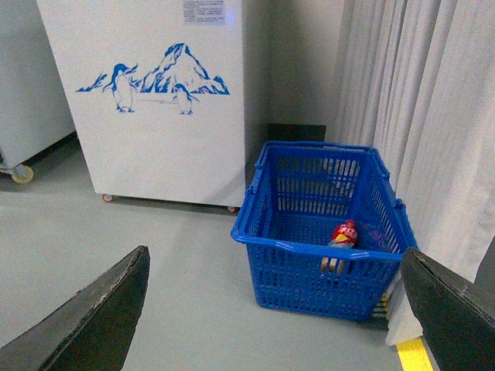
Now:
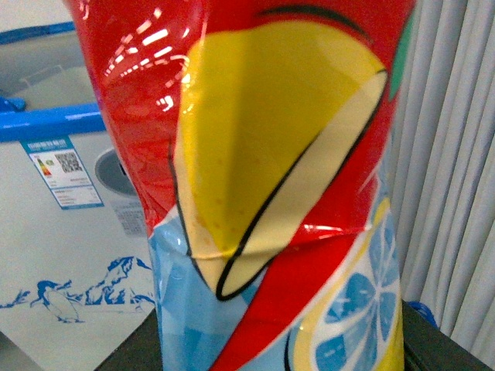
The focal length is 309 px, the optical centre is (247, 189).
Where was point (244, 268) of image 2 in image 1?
out of view
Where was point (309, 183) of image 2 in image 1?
out of view
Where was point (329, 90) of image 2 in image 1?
out of view
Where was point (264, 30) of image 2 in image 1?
out of view
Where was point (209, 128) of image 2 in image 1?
out of view
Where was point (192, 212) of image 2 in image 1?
out of view
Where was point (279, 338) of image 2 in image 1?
out of view
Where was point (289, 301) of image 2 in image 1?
out of view
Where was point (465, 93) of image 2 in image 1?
out of view
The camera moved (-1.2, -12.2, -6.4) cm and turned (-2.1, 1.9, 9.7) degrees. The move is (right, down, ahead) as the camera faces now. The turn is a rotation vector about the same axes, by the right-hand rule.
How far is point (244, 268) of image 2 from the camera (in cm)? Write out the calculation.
Same point in image 1: out of view, so can't triangulate
Estimated depth ≈ 6.1 cm
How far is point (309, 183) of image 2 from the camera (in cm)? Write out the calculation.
Same point in image 1: out of view, so can't triangulate
Estimated depth ≈ 6.2 cm
